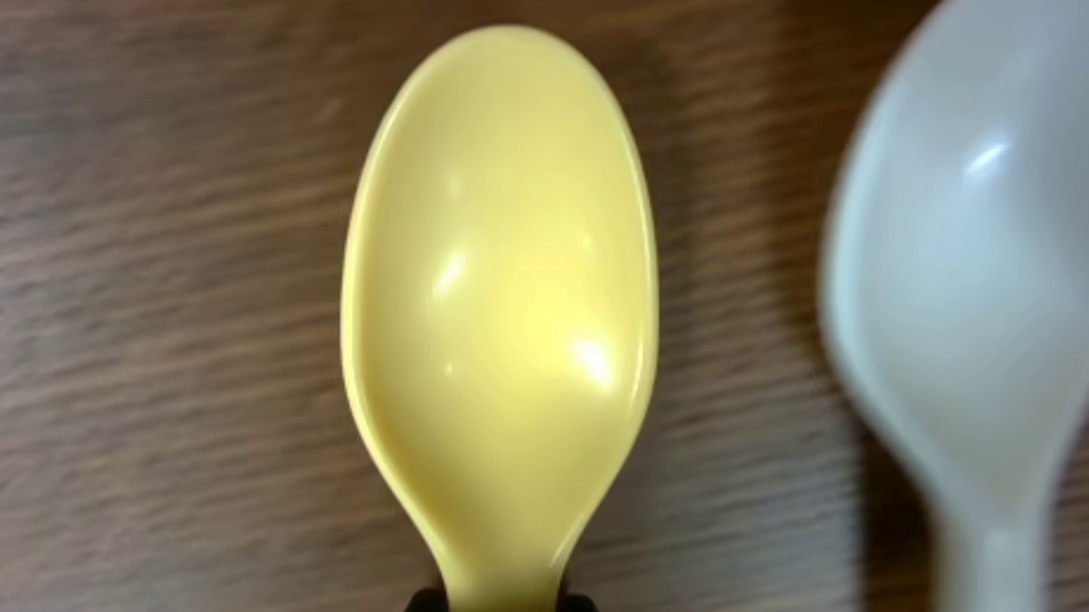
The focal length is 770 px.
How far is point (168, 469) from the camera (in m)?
0.092
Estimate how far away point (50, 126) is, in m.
0.081
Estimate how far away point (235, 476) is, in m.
0.092
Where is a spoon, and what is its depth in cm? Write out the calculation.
Pixel: (499, 313)
Endpoints: (348, 399), (648, 399)
Size in pixels = 648 − 348 = 300 px
Real size ≈ 3.3 cm
Distance from the camera = focal length × real size / size in pixels = 770 × 3.3 / 300 = 8.5 cm
